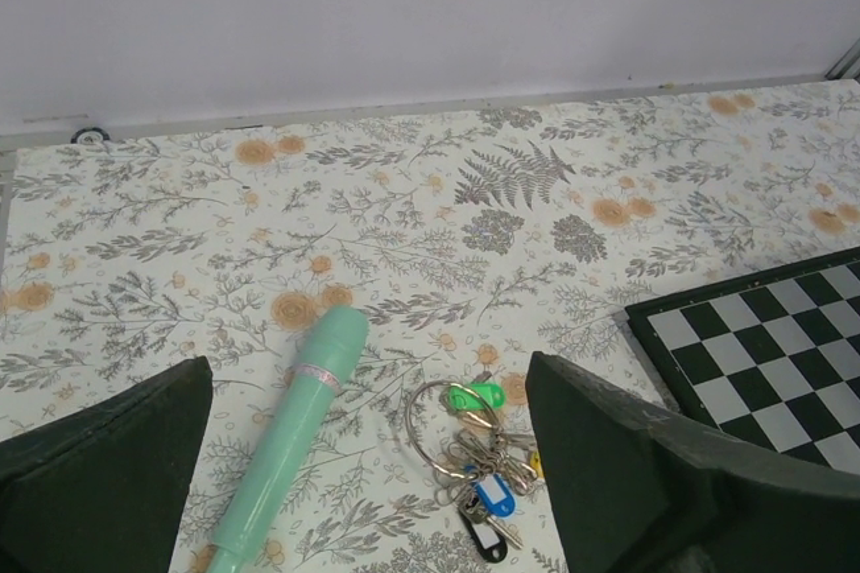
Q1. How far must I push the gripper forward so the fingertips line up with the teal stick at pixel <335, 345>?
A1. I'd say 17.3 cm.

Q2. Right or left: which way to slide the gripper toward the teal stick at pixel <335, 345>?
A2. It's left for the teal stick at pixel <335, 345>.

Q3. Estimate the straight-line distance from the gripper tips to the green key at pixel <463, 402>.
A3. The green key at pixel <463, 402> is 33.2 cm away.

